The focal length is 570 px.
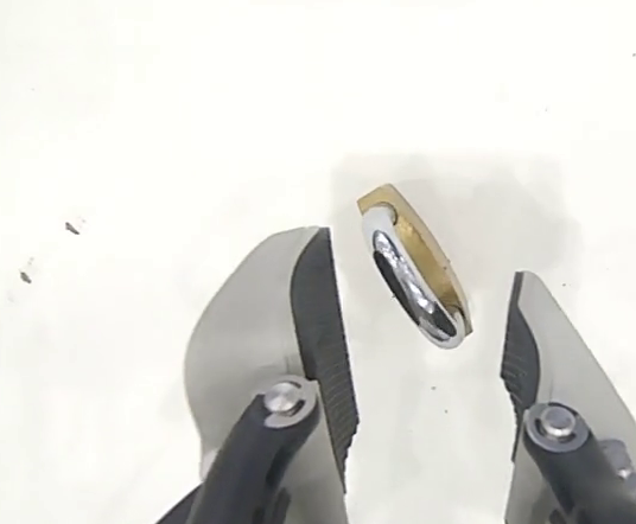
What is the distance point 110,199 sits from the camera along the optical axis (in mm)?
195

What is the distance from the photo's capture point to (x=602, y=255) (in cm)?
16.2

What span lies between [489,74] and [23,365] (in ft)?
0.596

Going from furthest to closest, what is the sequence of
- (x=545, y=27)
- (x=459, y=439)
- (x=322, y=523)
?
(x=459, y=439)
(x=545, y=27)
(x=322, y=523)

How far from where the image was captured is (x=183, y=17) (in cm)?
18.0

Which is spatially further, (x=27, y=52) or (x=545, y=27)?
(x=27, y=52)

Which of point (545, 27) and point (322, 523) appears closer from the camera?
point (322, 523)

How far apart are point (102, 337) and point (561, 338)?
154mm

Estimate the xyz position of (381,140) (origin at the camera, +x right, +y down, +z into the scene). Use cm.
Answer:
(1.9, -3.7, 17.2)

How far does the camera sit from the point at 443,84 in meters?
0.165

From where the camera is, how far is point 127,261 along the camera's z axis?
0.646 feet

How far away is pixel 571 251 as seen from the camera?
6.47 inches

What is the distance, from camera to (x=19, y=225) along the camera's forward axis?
0.203 m

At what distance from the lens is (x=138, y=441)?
0.682ft

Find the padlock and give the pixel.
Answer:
(409, 259)

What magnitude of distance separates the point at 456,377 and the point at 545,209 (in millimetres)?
61

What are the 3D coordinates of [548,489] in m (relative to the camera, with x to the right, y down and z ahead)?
(0.033, 0.033, 0.076)
